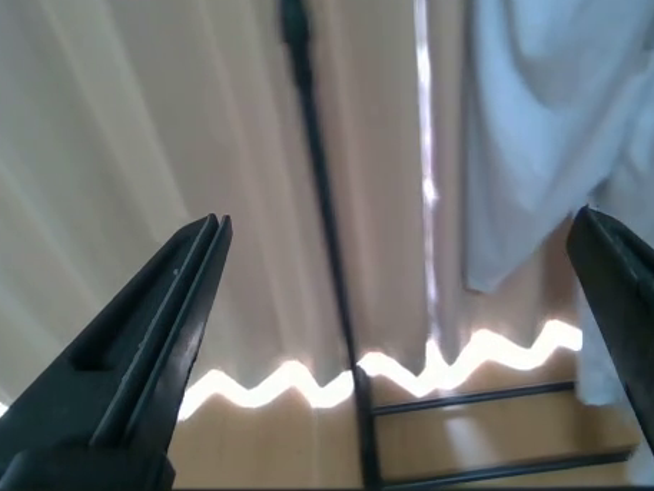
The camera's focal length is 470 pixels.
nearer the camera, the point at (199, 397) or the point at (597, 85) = the point at (597, 85)
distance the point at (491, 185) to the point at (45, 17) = 26 inches
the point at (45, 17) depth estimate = 26 inches
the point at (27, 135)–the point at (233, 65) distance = 13 inches
